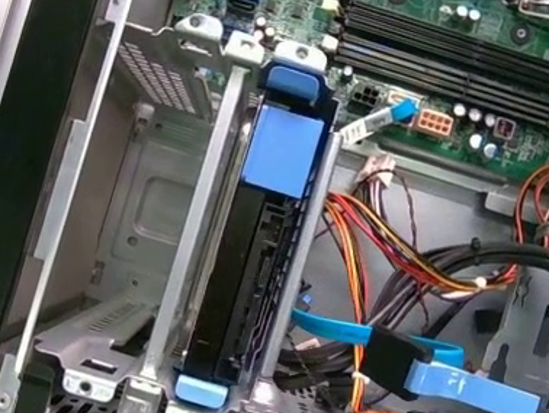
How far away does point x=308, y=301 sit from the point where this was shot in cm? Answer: About 33.1 cm.
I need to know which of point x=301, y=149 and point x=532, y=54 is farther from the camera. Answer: Point x=532, y=54.
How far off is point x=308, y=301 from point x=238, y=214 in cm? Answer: About 15.1 cm.
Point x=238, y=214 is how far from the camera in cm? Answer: About 19.2 cm.
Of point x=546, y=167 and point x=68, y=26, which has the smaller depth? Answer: Point x=68, y=26.
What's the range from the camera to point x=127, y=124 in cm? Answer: About 32.4 cm.
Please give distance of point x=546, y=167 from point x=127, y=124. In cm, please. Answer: About 23.4 cm.
